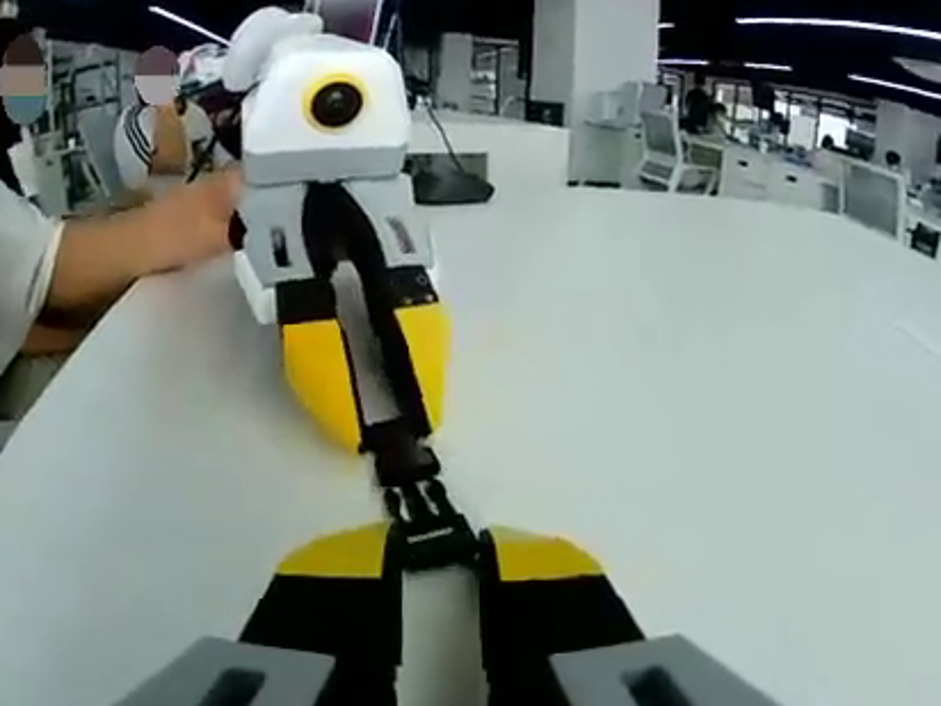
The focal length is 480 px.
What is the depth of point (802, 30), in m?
3.247
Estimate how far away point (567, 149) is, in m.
2.082
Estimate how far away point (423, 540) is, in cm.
12.4
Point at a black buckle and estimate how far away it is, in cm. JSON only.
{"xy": [437, 535], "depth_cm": 12.6}
